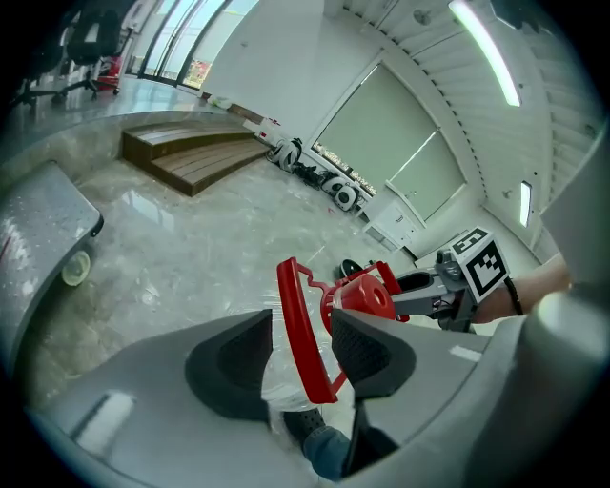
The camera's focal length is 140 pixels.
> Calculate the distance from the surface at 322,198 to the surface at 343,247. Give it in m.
0.97 meters
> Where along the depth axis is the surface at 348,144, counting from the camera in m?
2.35 meters
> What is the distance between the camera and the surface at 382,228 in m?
2.09 meters
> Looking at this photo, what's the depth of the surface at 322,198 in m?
2.07 meters
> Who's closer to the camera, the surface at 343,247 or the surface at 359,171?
the surface at 343,247
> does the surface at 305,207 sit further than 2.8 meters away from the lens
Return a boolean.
false
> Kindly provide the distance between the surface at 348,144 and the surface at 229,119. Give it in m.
2.05 meters
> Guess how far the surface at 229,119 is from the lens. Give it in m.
1.49 meters
